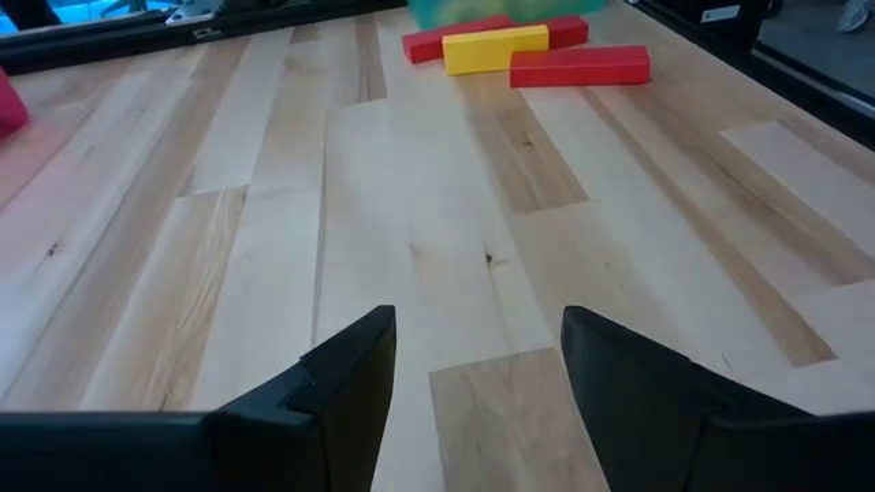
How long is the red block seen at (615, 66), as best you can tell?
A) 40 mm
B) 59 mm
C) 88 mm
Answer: C)
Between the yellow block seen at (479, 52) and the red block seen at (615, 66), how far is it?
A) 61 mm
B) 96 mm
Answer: B)
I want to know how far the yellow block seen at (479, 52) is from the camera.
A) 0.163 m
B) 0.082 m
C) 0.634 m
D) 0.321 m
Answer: D)
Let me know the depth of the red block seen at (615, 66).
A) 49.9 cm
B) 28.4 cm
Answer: B)
